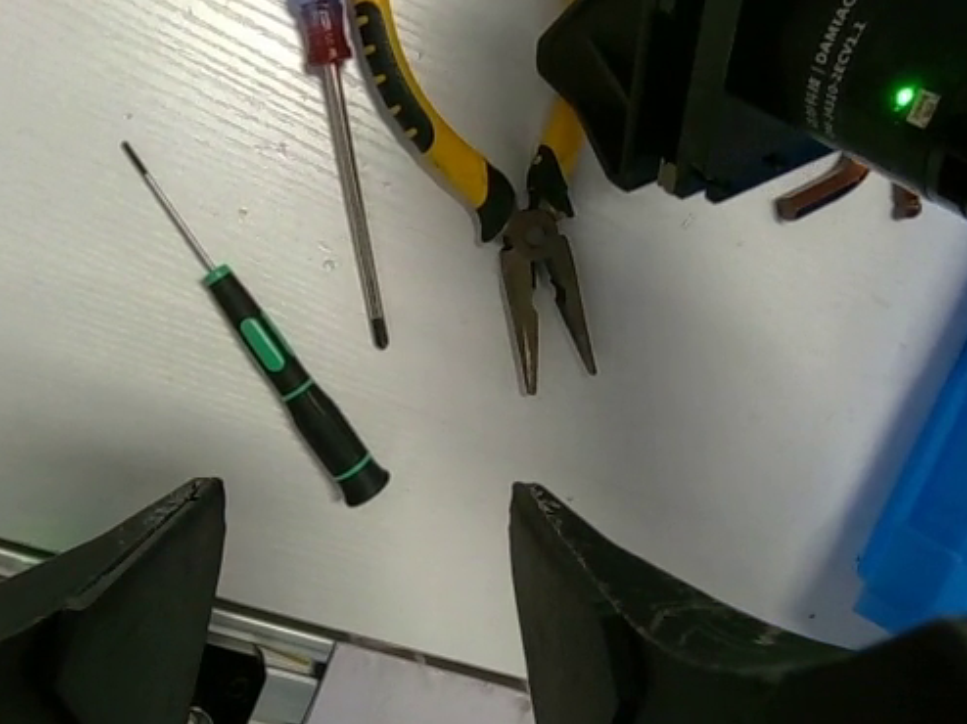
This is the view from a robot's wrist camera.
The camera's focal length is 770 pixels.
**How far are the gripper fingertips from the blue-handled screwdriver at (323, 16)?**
171 millimetres

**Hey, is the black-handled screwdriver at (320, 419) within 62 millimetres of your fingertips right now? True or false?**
false

